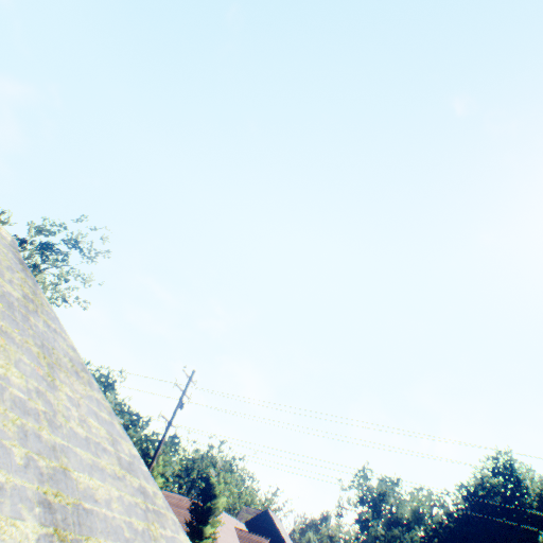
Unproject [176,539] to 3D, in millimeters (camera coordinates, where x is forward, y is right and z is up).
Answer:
(5648, -1443, -4112)

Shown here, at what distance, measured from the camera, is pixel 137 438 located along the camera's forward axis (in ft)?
134

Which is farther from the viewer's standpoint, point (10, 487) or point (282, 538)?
point (282, 538)

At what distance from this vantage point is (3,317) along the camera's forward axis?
14.9 feet

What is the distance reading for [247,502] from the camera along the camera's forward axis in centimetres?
8201

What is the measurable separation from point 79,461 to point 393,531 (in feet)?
323

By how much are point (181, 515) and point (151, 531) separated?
37.8 m

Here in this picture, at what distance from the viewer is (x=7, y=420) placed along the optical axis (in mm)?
3501

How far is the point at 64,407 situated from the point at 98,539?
5.32 feet

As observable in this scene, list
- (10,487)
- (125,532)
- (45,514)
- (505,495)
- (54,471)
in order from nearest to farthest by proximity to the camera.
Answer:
1. (10,487)
2. (45,514)
3. (54,471)
4. (125,532)
5. (505,495)

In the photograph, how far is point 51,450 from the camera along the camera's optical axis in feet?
12.8

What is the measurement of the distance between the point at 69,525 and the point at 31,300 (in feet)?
11.6

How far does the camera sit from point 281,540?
56.0m

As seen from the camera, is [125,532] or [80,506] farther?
[125,532]

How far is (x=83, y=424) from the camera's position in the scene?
4918 millimetres

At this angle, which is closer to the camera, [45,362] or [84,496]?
[84,496]

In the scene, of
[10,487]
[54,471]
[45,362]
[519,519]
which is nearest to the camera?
[10,487]

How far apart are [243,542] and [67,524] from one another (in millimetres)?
46408

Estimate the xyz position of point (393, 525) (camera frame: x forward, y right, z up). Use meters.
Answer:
(74.82, 26.34, -53.38)

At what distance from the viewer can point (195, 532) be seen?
2968 cm

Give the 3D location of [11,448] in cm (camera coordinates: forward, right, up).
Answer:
(333, -235, -158)

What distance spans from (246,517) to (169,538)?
6765cm

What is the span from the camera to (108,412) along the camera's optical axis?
19.9 feet
